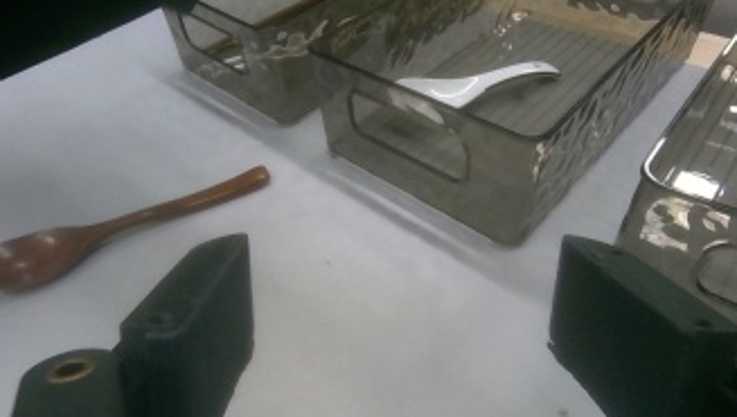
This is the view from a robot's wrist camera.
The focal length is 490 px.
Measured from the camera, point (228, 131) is 368 mm away.
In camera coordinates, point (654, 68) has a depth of 315 mm.
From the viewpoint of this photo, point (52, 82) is 440 mm away.
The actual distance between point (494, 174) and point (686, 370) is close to 182 mm.
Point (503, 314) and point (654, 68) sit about 194 mm from each other.
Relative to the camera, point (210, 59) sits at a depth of 388 mm.
